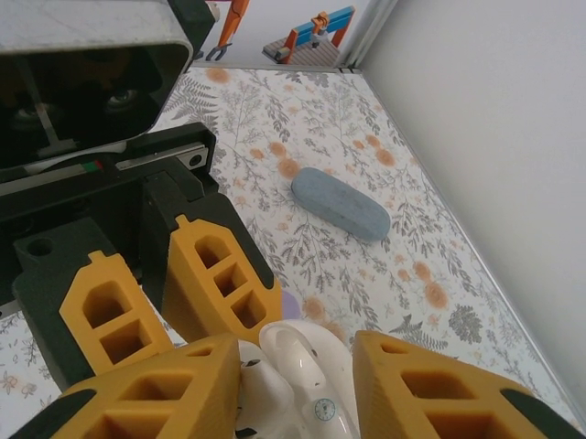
i need the depth for the spot at pixel (x=558, y=320)
1. 116.6cm 2. 28.6cm 3. 57.7cm 4. 235.5cm

3

Under 4cm from the camera, the spot at pixel (x=352, y=387)?
1. No 2. Yes

1

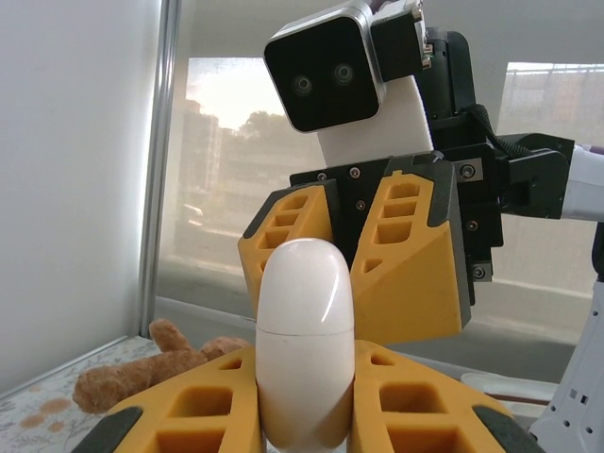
i need the depth for the spot at pixel (x=189, y=347)
1. 90.4cm 2. 64.2cm 3. 45.6cm

2

Under 10cm from the camera, the spot at pixel (x=440, y=48)?
1. Yes 2. No

2

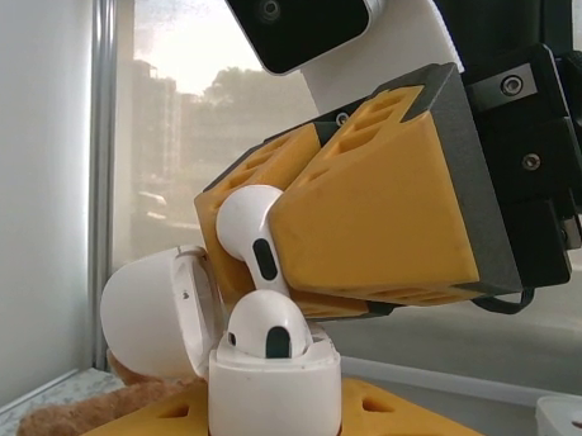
i need the depth for the spot at pixel (x=150, y=412)
1. 7.9cm 2. 4.3cm 3. 2.4cm

1

Under 10cm from the camera, the spot at pixel (x=303, y=50)?
1. No 2. Yes

1

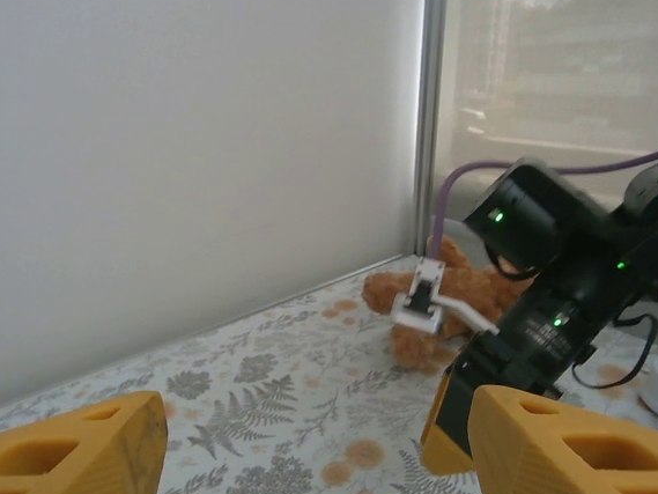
i need the depth for the spot at pixel (x=22, y=69)
1. 51.9cm 2. 27.7cm 3. 97.5cm

1

Under 53cm from the camera, the spot at pixel (x=517, y=17)?
1. Yes 2. No

2

